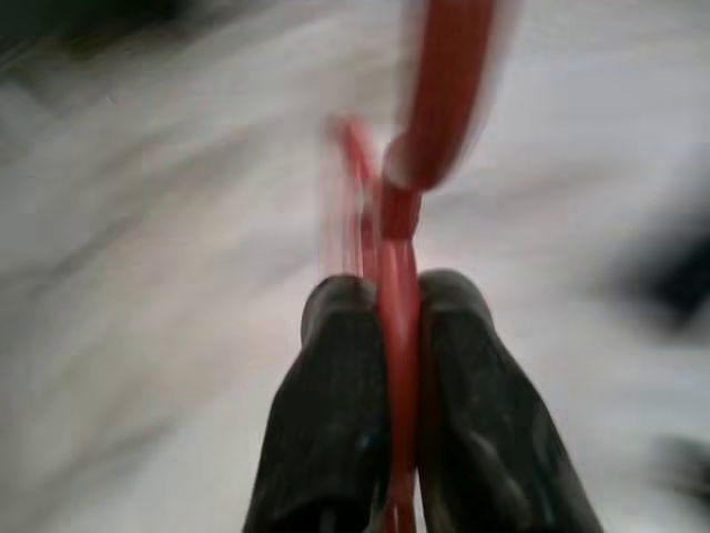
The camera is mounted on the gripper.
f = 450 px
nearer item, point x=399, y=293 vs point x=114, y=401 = point x=399, y=293
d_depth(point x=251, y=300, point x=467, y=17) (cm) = 82
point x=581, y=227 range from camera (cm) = 86
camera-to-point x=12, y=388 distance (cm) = 92
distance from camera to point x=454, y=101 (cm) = 7
